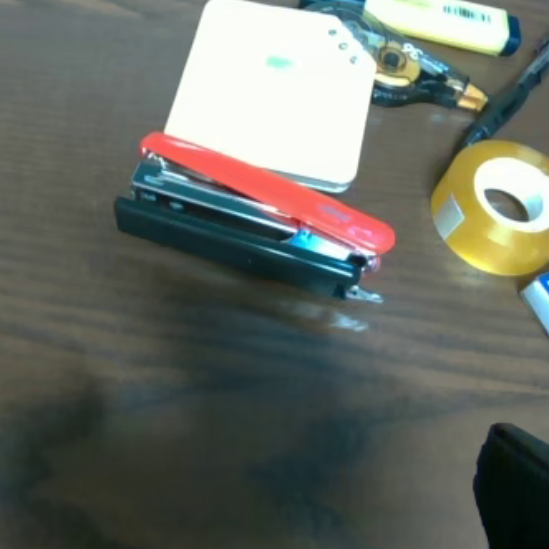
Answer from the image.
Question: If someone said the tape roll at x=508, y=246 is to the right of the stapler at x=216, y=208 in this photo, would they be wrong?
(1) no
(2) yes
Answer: 1

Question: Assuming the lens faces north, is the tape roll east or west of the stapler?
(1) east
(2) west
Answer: 1

